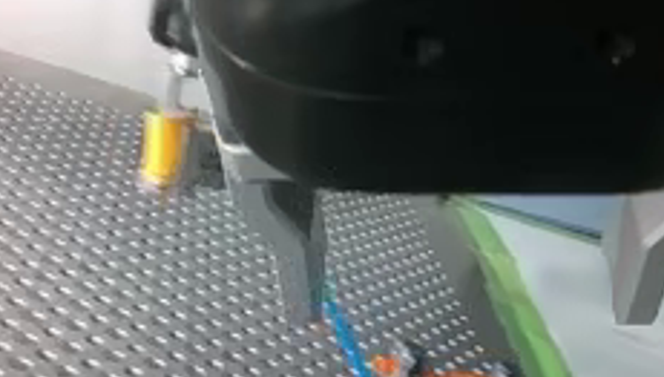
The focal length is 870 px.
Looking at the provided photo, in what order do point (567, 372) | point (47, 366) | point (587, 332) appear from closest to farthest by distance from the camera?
point (47, 366)
point (567, 372)
point (587, 332)

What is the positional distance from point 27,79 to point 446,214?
37.2 cm

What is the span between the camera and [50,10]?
0.979 metres

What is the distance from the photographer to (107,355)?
0.441 m

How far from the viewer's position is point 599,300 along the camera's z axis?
749 mm

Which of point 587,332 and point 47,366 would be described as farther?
point 587,332

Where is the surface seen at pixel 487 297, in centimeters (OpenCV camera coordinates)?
(11.8, 8.3, 65.6)

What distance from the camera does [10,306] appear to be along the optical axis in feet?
1.478

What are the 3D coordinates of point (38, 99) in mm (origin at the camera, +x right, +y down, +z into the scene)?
(-227, -68, 713)

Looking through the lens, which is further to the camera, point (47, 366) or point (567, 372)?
point (567, 372)

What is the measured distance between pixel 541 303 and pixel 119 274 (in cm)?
34.5

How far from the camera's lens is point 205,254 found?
1.870 ft

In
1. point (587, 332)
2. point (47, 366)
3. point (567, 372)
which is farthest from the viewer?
point (587, 332)

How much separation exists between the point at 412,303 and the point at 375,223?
0.124m

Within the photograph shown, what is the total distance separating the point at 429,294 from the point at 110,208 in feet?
0.747

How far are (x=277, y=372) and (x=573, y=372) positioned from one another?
0.239m

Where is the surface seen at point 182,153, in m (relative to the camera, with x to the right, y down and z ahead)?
(-0.054, -0.012, 0.326)

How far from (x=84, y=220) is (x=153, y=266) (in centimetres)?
5.9

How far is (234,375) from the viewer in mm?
457

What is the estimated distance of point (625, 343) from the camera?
690 millimetres

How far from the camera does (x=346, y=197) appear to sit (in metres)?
0.748

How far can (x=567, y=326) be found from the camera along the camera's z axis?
667mm
